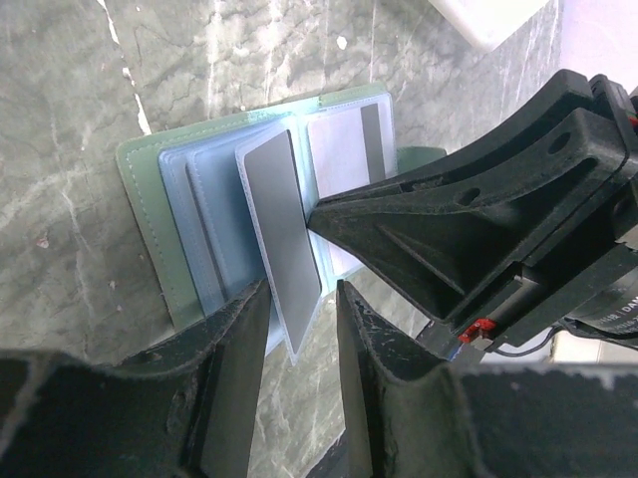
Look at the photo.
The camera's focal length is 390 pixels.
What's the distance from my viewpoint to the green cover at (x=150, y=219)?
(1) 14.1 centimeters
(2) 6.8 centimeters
(1)
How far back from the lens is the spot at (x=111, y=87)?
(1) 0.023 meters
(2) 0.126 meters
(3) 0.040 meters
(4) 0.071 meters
(2)
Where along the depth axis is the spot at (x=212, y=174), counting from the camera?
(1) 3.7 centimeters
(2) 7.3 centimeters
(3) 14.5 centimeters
(3)
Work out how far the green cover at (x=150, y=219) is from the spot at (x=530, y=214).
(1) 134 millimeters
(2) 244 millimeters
(1)
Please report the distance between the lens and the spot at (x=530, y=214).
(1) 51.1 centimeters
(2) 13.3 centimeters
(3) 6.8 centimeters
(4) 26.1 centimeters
(2)
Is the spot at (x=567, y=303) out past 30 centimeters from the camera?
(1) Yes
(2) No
(2)
